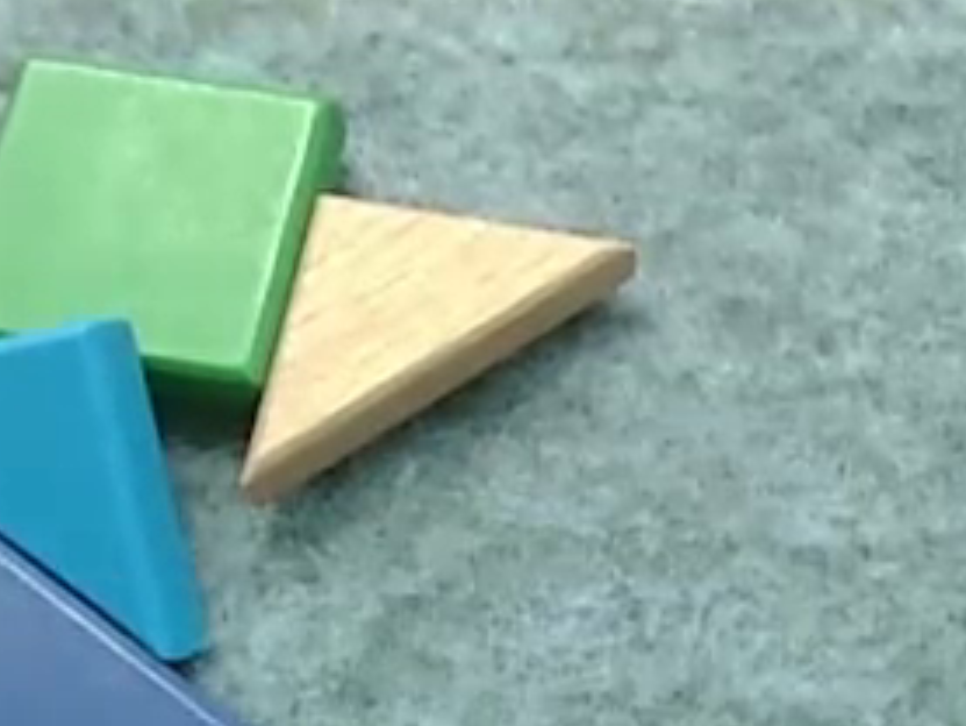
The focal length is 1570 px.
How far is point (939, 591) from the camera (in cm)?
16.9
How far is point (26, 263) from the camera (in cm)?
16.5
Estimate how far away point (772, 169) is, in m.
0.18
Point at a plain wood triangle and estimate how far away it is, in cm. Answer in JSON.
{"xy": [409, 298], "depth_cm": 16.5}
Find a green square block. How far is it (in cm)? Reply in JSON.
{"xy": [148, 200], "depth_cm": 16.7}
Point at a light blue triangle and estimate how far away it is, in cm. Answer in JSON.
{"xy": [29, 427], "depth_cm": 15.5}
